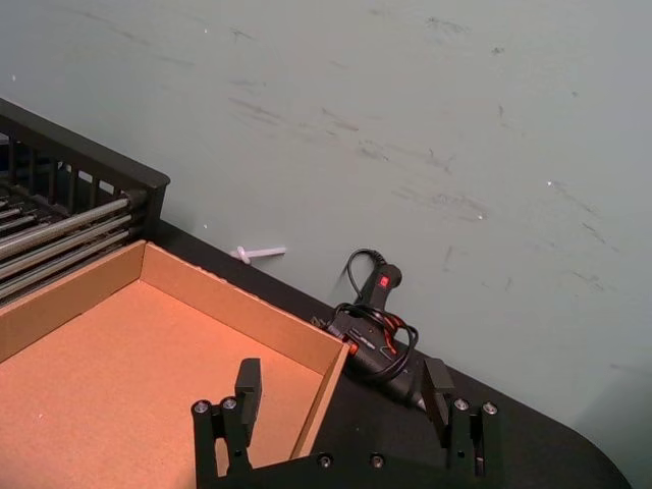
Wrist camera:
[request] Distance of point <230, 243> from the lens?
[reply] 46.3 centimetres
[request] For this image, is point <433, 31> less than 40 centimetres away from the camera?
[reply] yes
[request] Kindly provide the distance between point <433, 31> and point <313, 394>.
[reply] 31.2 centimetres
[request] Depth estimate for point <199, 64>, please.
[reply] 39.9 centimetres
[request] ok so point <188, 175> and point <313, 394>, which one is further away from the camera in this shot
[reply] point <188, 175>
